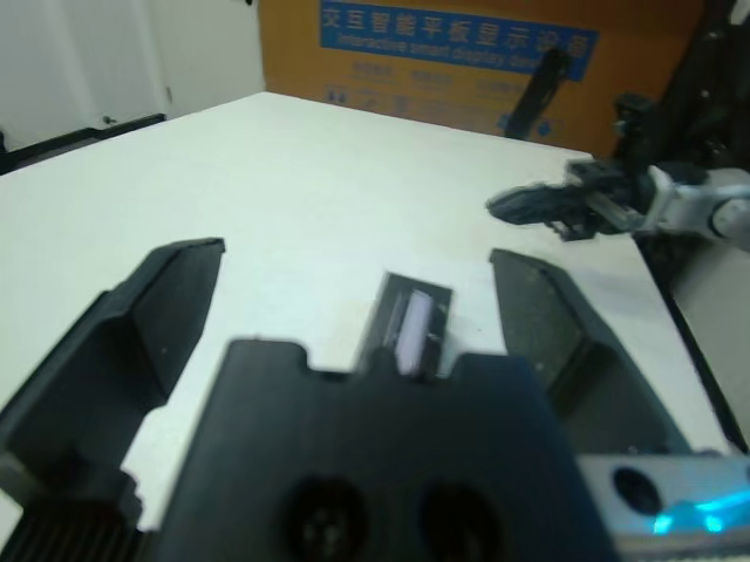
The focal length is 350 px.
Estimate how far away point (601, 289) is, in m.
0.36
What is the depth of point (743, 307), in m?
0.86
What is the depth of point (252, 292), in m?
0.33
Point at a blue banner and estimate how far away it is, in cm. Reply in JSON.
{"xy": [456, 46], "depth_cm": 157.4}
